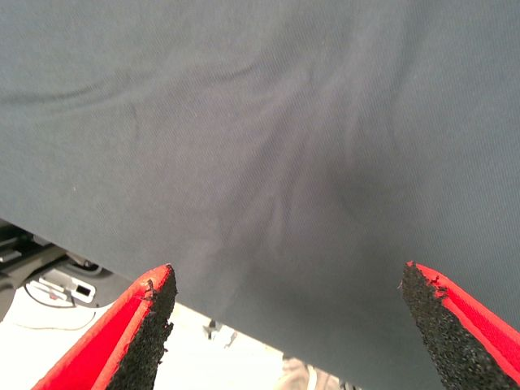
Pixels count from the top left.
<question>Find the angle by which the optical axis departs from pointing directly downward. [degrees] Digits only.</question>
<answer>18</answer>
